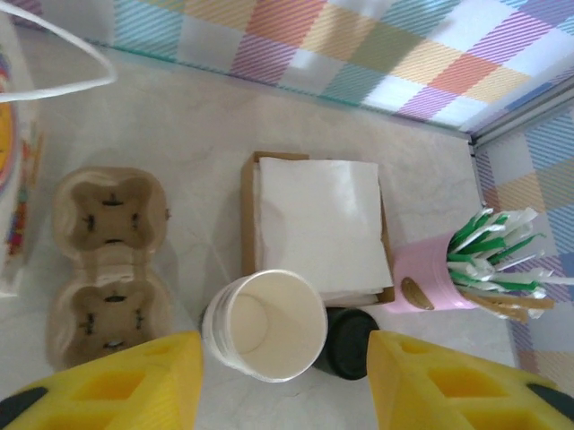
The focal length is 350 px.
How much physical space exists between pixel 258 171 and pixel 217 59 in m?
0.21

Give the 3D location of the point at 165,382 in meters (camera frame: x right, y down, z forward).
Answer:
(-0.022, 0.032, 0.066)

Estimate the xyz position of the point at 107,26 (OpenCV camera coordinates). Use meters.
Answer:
(-0.246, -0.268, 0.491)

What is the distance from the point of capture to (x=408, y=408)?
65mm

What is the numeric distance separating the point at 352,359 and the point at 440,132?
1.825 ft

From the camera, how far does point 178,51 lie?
54.2 cm

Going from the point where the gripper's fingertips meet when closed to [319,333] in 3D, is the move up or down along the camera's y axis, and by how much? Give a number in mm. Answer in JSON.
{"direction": "down", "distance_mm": 66}

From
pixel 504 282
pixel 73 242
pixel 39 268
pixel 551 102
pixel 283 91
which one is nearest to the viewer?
pixel 73 242

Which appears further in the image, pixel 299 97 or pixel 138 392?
pixel 299 97

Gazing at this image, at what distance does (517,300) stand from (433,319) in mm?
214

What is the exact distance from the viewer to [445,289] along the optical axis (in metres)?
0.44

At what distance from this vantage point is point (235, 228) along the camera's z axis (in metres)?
0.50

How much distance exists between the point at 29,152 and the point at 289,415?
0.43 m

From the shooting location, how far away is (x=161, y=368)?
0.07 meters

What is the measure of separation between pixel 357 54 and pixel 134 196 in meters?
0.41

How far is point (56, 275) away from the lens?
1.315 ft

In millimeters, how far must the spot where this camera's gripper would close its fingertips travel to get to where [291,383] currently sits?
425

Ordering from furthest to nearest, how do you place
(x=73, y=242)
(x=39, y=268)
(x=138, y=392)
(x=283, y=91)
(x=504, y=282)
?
(x=283, y=91) → (x=504, y=282) → (x=39, y=268) → (x=73, y=242) → (x=138, y=392)

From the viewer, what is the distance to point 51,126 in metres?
0.45

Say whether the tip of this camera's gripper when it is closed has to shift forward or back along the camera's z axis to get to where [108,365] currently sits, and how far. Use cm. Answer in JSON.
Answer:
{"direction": "back", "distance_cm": 2.2}

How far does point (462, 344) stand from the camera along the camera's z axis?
609 millimetres

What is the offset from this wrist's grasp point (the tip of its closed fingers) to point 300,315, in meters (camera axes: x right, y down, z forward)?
(0.017, 0.059, 0.241)

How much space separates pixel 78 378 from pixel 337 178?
493 mm

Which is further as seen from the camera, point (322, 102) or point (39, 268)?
point (322, 102)

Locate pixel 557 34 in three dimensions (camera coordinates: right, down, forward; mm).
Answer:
(434, -286, 550)

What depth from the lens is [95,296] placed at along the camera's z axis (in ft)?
1.22

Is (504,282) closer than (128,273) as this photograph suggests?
No
